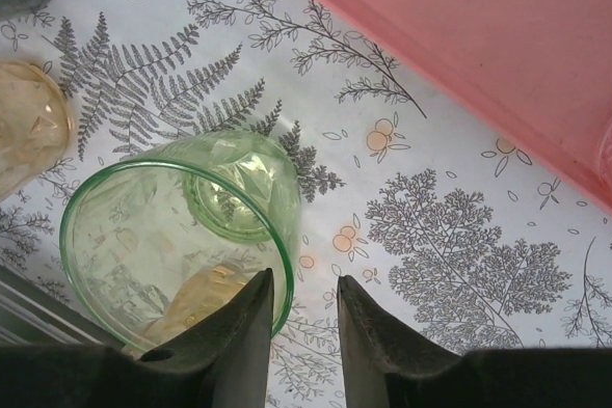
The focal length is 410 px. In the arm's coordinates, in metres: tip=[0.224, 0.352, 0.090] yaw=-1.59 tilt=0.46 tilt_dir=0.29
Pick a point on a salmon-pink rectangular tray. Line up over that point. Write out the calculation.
Salmon-pink rectangular tray: at (539, 57)
Going straight down, the gripper lands at: (328, 205)
Error right in the image ≈ 0.090 m
Error up in the image ≈ 0.074 m
Image right, in the arm's axes = (cos(yaw), sin(yaw)) = (cos(-1.59), sin(-1.59)) = (-0.019, -1.000)
Image up, in the arm's axes = (-sin(yaw), cos(yaw)) = (1.000, -0.019)
Move = error right × image right + error up × image up = 0.090 × (-0.019, -1.000) + 0.074 × (1.000, -0.019) = (0.072, -0.091) m
Goal = tip + move = (0.224, 0.352) + (0.072, -0.091) = (0.296, 0.261) m
Distance to move = √(0.072² + (-0.091)²) = 0.116 m
Lined up already (within 0.02 m)? 0.116 ≥ 0.02, so no
